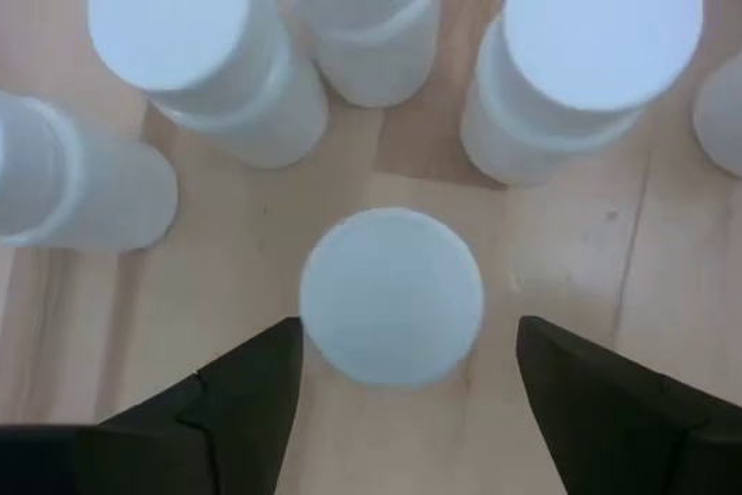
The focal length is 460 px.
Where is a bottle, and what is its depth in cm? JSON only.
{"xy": [34, 182], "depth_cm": 10.7}
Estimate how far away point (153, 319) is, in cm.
16.8
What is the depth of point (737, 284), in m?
0.146
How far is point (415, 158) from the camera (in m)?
0.158
